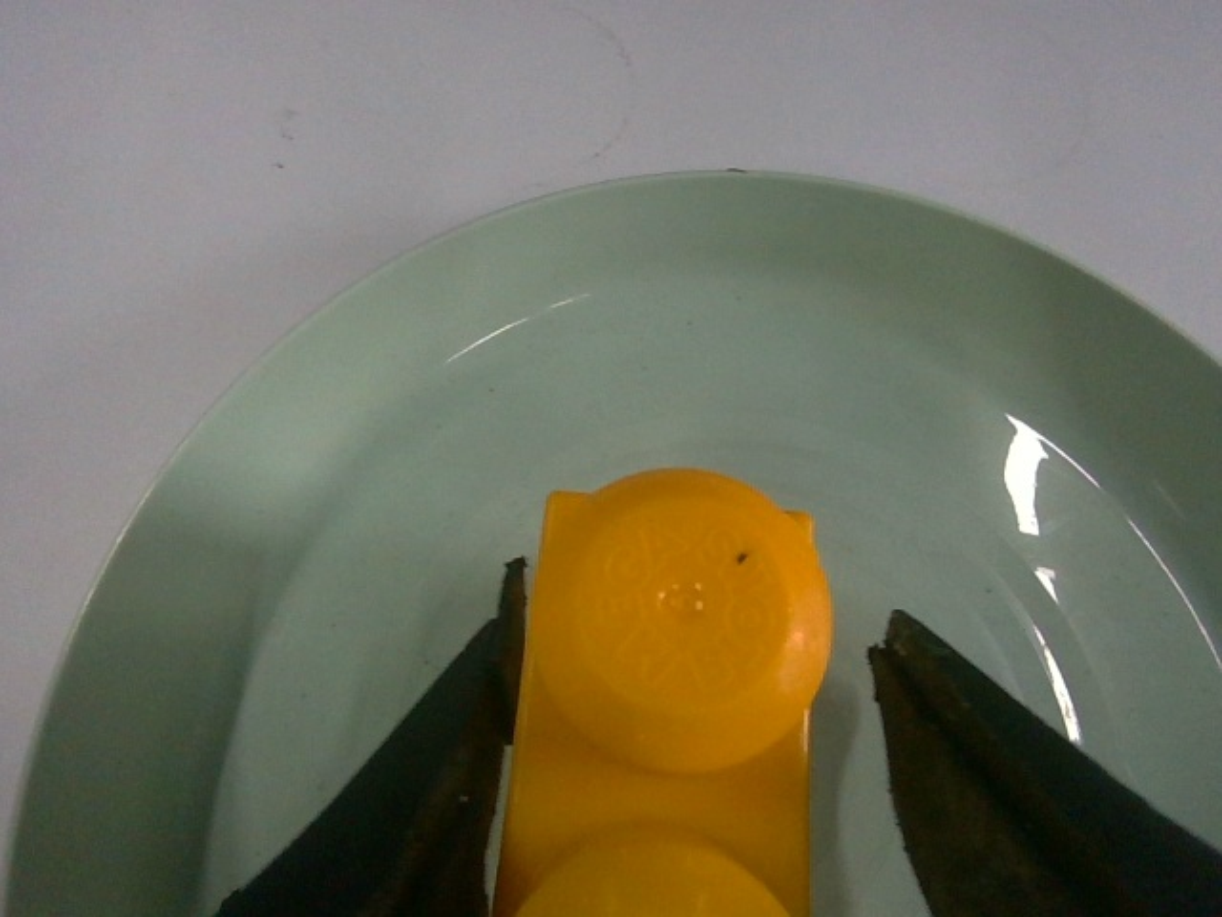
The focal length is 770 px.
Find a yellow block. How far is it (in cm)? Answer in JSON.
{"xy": [680, 621], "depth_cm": 7.3}
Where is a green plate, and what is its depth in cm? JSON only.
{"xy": [995, 434], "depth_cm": 12.7}
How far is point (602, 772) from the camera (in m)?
0.074
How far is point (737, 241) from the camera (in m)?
0.132
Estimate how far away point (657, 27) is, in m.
0.172
